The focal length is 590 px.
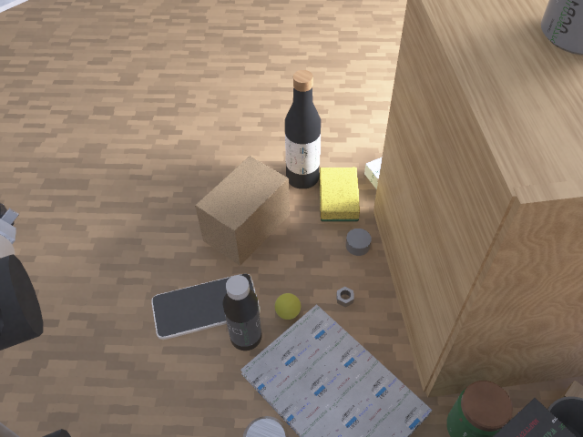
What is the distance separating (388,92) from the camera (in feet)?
3.971

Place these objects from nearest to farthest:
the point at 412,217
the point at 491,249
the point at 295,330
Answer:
the point at 491,249
the point at 412,217
the point at 295,330

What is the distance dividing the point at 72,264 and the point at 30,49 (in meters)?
0.608

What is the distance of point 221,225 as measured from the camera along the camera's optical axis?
2.952ft

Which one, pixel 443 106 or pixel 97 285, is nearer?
pixel 443 106

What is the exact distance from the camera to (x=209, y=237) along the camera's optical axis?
965 mm

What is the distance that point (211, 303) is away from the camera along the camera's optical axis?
0.913 metres

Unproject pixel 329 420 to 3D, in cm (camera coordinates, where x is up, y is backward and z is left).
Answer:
(-27.3, -79.6, -5.1)

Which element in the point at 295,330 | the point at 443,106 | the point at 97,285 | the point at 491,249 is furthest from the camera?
the point at 97,285

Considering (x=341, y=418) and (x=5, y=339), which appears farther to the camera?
(x=341, y=418)

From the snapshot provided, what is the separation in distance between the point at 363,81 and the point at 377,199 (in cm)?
35.6

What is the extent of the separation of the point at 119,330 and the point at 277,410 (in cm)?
27.2

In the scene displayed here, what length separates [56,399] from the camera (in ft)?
2.735

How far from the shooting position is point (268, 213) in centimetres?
94.9

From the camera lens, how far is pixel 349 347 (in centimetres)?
85.9

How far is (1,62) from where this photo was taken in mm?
1286

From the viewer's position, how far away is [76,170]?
43.02 inches

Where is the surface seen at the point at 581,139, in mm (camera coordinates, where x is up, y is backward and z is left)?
(69, -518, -255)

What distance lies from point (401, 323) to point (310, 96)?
1.233ft

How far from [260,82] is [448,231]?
70.1 cm

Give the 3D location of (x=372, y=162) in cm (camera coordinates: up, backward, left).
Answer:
(10.0, -105.6, -14.4)

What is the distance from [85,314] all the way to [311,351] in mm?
357

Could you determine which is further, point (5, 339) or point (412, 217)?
point (412, 217)
